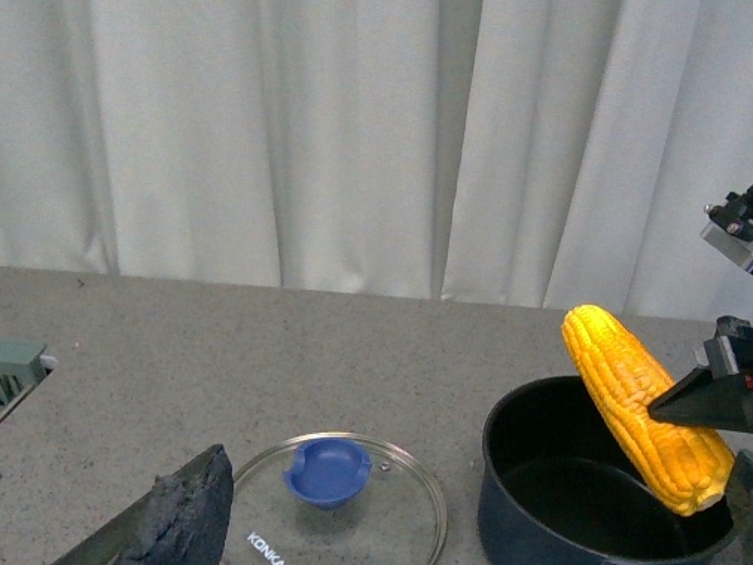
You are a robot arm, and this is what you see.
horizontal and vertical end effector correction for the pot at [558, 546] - right by 0.068m, down by 0.193m
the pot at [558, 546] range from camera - 0.335m
